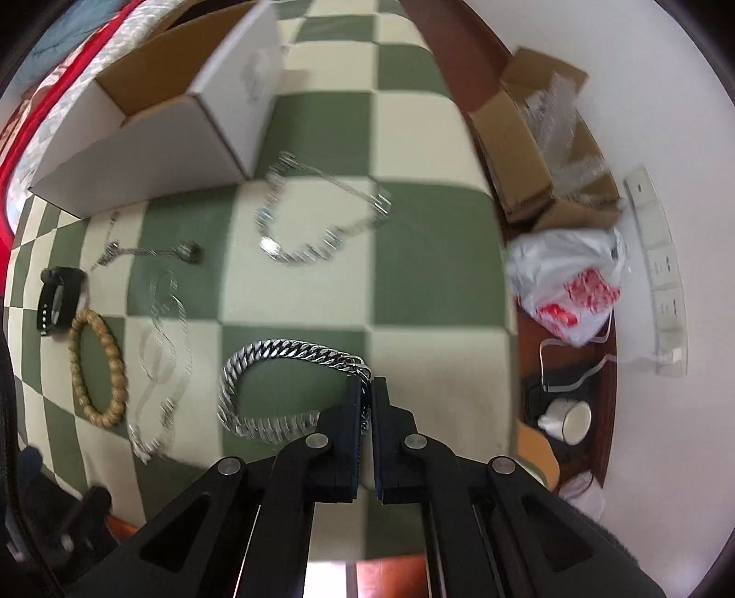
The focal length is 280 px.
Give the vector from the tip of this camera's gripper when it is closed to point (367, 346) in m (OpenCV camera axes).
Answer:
(0.000, -0.021, 0.003)

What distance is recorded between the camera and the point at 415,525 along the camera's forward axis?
0.12 meters

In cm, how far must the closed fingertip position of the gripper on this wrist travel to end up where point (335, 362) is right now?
2.0

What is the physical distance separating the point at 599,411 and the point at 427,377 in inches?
29.98

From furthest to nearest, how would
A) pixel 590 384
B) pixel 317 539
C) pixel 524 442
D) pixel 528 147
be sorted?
pixel 590 384 > pixel 528 147 > pixel 524 442 > pixel 317 539

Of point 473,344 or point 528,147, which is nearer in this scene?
point 473,344

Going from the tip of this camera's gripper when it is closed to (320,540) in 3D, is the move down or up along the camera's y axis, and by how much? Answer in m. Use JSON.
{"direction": "down", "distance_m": 0.089}

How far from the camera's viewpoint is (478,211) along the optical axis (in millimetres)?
142

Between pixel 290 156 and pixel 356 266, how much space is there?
3.14 inches

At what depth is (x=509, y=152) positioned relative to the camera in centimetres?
48.8

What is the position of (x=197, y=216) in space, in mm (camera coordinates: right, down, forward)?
(-98, -56, 138)

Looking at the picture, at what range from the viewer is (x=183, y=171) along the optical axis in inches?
4.80

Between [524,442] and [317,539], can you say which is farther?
[524,442]

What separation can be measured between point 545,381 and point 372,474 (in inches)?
23.90

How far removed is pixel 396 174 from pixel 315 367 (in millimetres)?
111

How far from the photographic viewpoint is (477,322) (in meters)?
0.13

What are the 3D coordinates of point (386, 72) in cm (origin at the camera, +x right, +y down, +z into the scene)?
(1.6, -17.9, 15.5)

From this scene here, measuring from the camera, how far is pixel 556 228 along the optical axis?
48.4 centimetres

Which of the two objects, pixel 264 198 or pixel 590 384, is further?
pixel 590 384

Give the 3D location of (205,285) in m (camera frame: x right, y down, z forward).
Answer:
(-0.085, -0.014, 0.133)

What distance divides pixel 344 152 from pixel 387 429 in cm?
14.3

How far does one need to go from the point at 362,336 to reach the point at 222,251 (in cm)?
8.7

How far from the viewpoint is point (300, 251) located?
13.7 centimetres

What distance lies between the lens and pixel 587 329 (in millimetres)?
471

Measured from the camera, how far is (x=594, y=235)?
0.42 m

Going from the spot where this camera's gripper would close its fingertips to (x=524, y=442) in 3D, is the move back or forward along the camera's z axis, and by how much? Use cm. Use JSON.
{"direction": "forward", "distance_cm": 6.0}

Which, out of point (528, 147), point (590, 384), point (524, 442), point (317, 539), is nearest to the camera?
point (317, 539)
